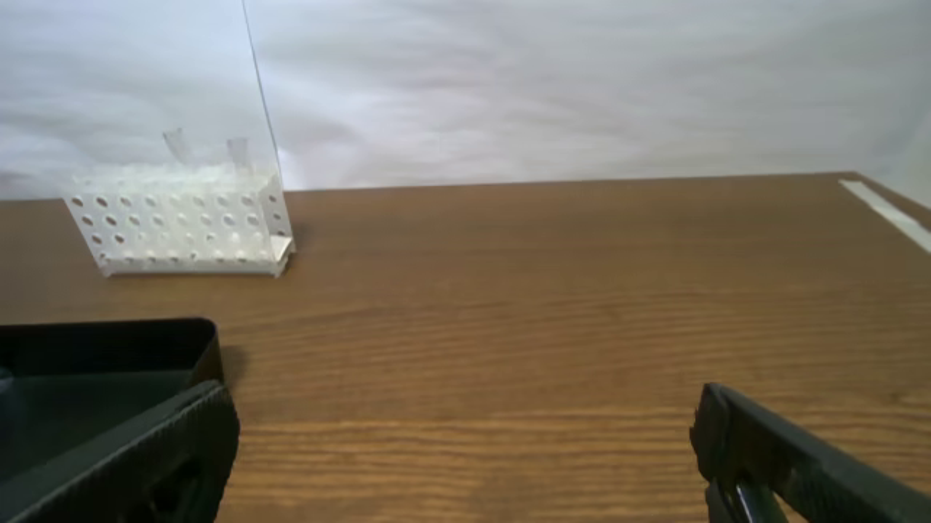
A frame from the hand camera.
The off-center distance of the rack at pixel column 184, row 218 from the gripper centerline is 0.28 meters left.
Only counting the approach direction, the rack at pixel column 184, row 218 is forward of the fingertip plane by 0.30 meters.
